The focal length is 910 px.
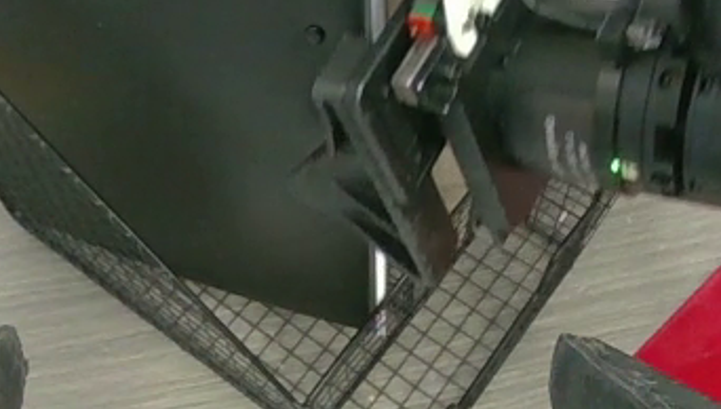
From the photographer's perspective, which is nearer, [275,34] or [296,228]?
[275,34]

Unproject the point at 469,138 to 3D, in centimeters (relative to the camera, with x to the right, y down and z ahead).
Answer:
(3.1, -1.9, 27.1)

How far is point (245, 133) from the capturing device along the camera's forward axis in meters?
0.39

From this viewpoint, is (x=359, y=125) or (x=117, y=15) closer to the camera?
(x=359, y=125)

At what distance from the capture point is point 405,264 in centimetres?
33.2

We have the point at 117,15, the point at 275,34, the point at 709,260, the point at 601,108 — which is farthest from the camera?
the point at 709,260

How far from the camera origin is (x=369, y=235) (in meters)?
0.34

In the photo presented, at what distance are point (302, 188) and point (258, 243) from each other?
0.412ft

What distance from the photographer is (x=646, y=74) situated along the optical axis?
0.815 ft

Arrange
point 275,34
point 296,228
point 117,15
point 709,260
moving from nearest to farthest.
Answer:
point 275,34
point 117,15
point 296,228
point 709,260

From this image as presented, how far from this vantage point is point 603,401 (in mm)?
125

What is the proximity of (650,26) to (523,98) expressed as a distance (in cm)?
3.9

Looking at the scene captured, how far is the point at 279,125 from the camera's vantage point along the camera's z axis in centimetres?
37.3

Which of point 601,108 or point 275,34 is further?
point 275,34

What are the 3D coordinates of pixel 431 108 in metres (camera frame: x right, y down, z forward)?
(0.019, -0.027, 0.258)

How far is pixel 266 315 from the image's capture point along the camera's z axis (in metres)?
0.54

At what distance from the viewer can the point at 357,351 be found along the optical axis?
52.3 cm

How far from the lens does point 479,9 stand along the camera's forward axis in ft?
0.85

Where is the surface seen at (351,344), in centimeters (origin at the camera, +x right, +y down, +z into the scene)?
(-0.6, 7.9, 51.4)

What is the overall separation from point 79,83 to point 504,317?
275mm

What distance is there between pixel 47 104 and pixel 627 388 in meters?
0.36

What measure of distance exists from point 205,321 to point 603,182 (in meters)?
0.32

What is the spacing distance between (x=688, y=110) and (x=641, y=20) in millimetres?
29
